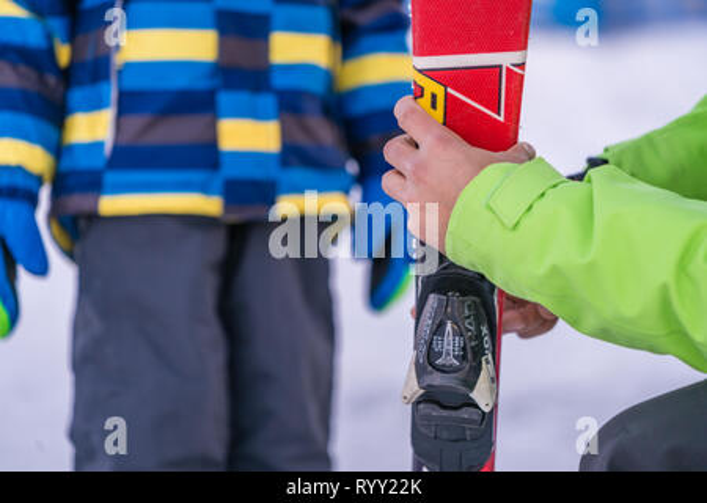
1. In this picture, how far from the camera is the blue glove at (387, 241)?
147.0 cm, roughly.
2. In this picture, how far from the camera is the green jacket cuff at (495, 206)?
95.5 cm, roughly.
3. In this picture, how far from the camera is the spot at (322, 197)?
139.1 cm, roughly.
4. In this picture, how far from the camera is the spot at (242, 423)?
141.2 cm, roughly.
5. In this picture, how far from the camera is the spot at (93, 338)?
133.0 cm, roughly.
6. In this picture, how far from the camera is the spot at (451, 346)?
103.9 cm, roughly.
